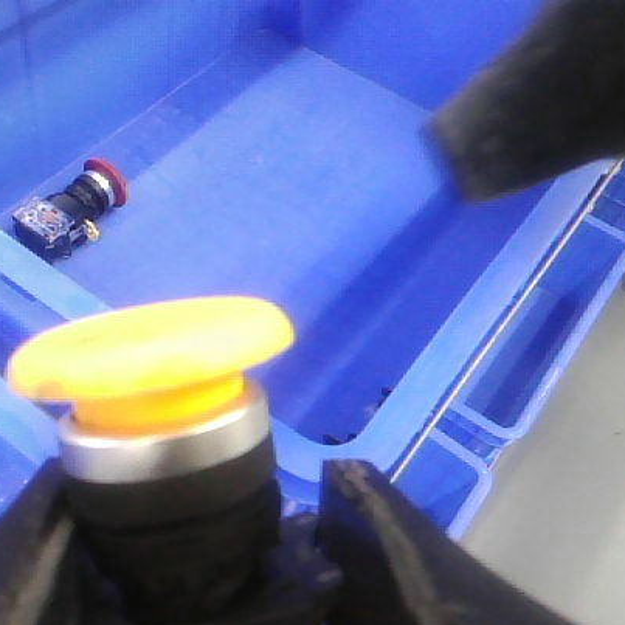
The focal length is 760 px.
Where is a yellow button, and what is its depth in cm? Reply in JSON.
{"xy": [145, 368], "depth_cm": 7.9}
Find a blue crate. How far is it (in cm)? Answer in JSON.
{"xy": [261, 123], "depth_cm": 60.6}
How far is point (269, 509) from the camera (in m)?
0.090
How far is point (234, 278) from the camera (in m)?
0.517
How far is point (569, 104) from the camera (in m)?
0.175
